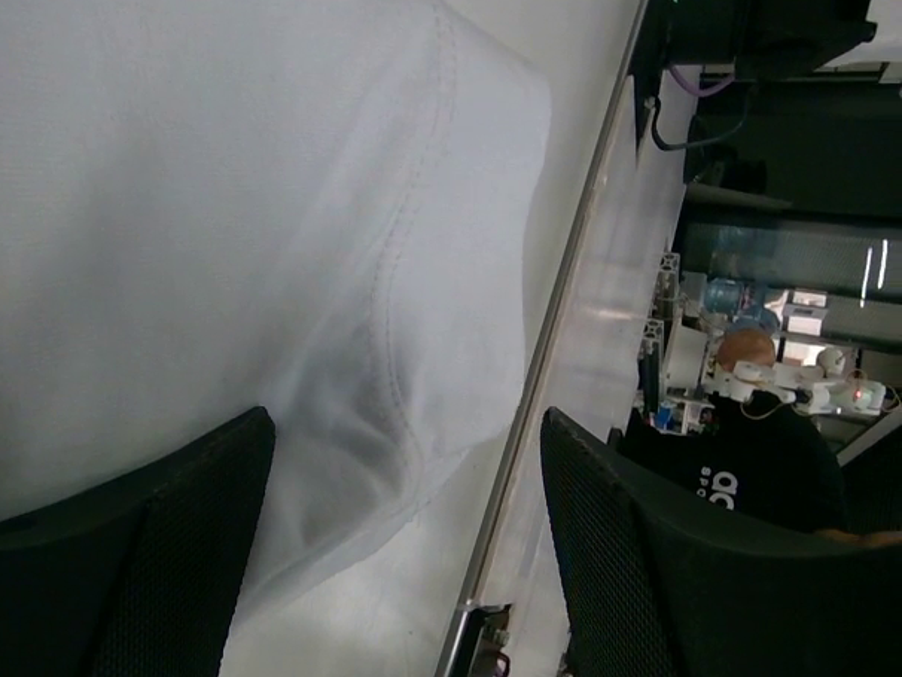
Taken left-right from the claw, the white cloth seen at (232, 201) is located 3.7 cm left.
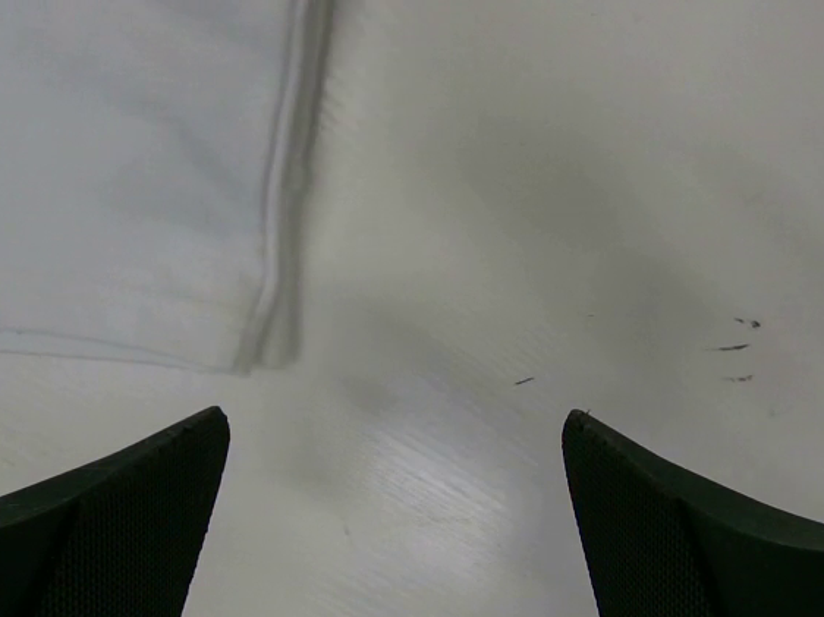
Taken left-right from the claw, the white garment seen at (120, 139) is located 9.1 cm left.
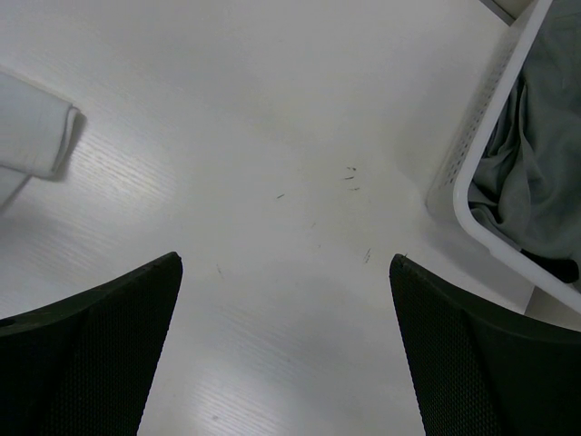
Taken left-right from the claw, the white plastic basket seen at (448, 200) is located 14.9 cm right.
